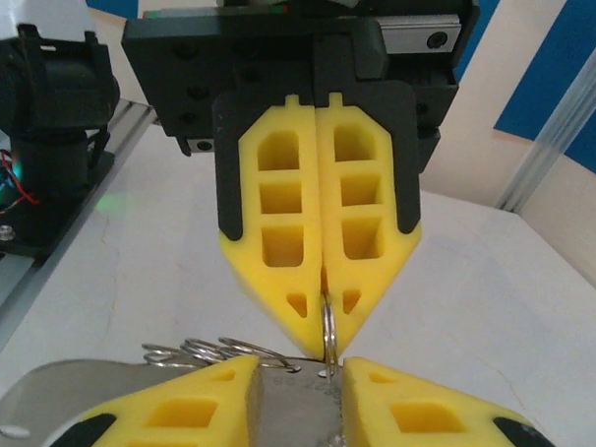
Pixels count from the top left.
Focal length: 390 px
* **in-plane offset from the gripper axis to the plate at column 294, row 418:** 0.4cm left and 15.3cm down
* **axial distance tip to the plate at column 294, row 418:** 10.7cm
